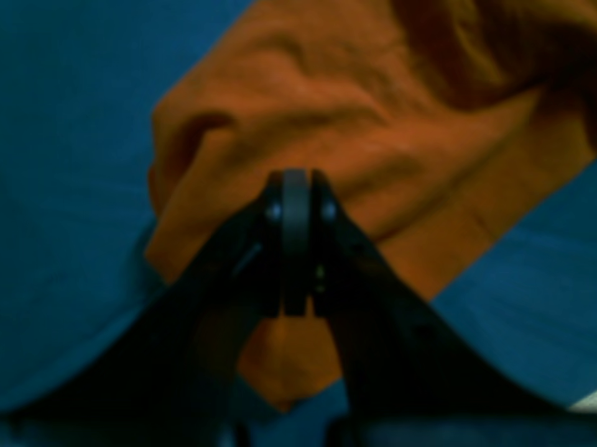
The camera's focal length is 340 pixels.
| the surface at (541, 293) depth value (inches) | 6.4 |
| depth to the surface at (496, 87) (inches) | 5.0 |
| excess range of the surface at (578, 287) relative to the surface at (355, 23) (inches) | 1.8 |
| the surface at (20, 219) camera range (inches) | 7.8 |
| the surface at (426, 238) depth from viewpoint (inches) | 6.5 |
